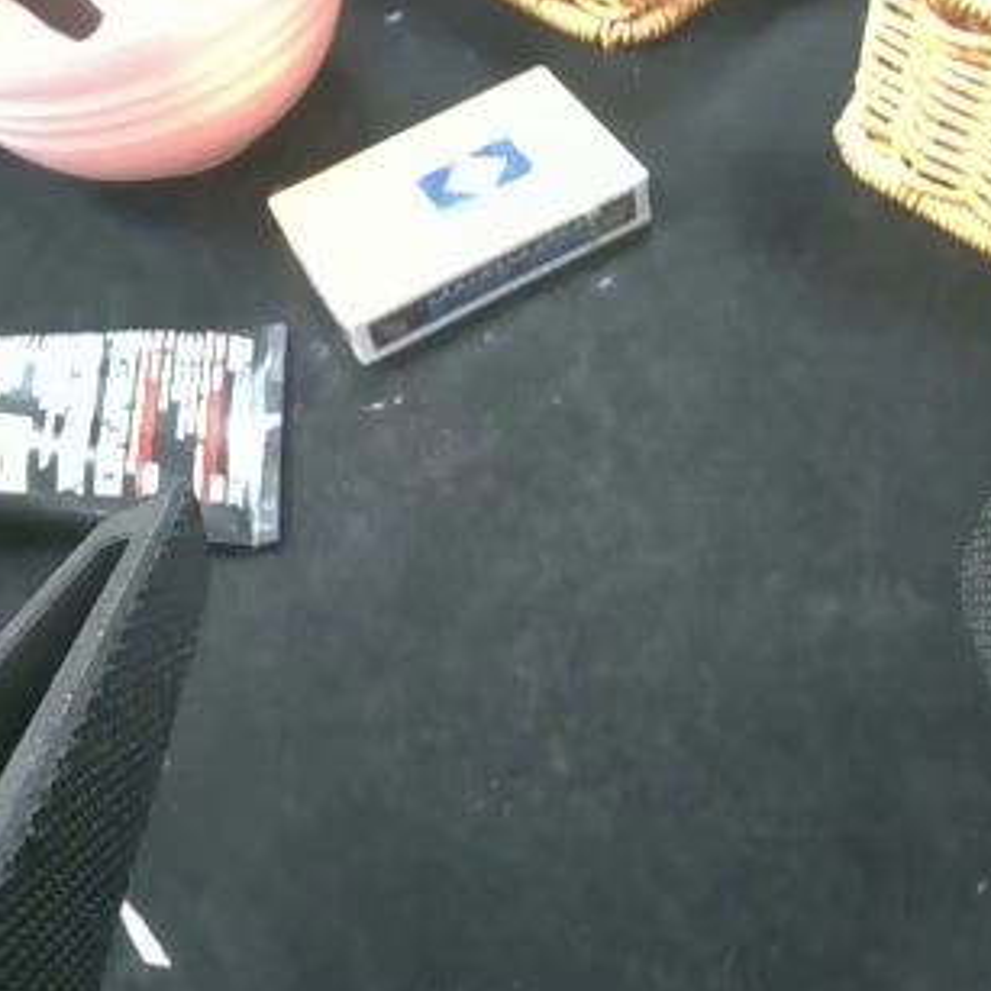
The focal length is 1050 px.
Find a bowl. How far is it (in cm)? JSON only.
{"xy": [127, 72], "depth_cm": 27.7}
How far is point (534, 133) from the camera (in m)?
0.310
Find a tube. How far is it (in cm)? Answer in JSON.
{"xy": [14, 427], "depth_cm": 26.7}
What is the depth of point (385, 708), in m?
0.248
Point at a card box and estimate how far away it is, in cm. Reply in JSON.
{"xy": [463, 208], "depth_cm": 29.9}
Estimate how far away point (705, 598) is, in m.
0.249
